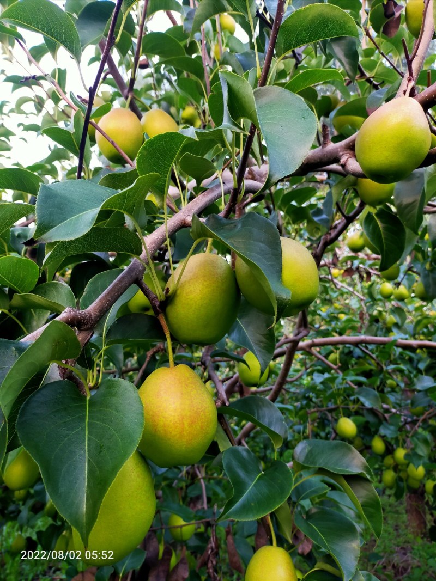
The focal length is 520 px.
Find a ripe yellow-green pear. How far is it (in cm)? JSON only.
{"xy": [121, 514], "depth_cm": 36.0}
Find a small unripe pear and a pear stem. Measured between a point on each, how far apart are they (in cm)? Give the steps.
Small unripe pear: pixel (393, 140), depth: about 40.7 cm
Pear stem: pixel (167, 338), depth: about 41.5 cm
Difference in the image plane: about 23.4 cm
Depth difference = 41.5 - 40.7 = 0.8 cm
Distance = sqrt(difference in the image plane^2 + depth difference^2) = sqrt(23.4^2 + 0.8^2) = 23.4 cm
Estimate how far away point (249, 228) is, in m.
0.375
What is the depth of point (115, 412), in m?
0.328
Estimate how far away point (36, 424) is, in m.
0.318
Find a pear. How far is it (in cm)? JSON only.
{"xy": [176, 417], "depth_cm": 37.1}
